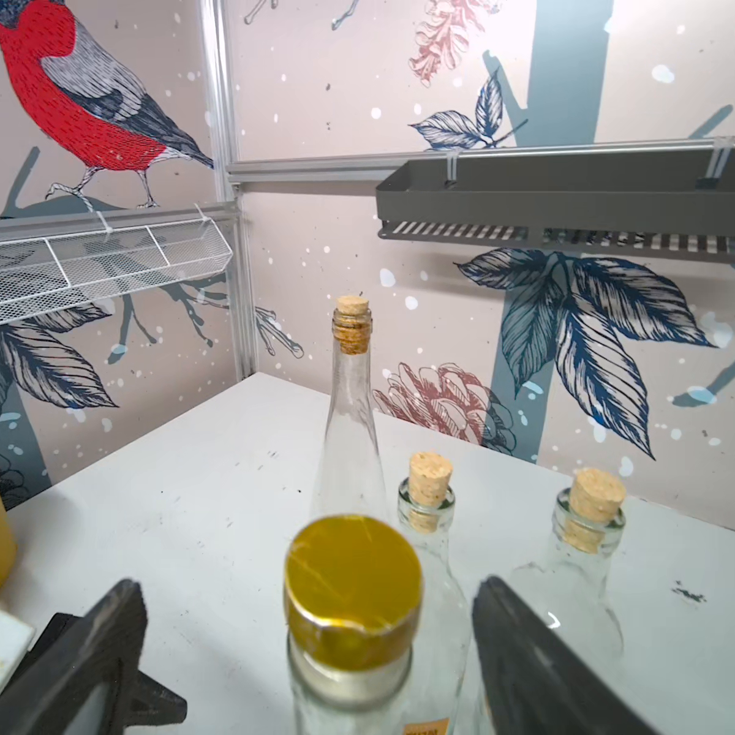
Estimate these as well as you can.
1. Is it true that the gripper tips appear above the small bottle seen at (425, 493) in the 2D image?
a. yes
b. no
b
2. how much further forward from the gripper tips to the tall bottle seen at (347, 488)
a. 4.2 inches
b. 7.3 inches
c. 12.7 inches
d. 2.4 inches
b
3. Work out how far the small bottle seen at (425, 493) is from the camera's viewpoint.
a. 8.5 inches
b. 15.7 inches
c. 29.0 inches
a
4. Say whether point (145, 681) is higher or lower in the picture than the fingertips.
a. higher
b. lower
b
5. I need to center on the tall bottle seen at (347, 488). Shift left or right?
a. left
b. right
b
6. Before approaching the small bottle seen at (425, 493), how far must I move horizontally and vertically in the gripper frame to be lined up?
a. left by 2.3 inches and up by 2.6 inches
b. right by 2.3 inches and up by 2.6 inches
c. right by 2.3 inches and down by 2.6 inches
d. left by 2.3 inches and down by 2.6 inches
c
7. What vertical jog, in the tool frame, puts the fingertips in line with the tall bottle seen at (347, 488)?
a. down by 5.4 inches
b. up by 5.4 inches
a
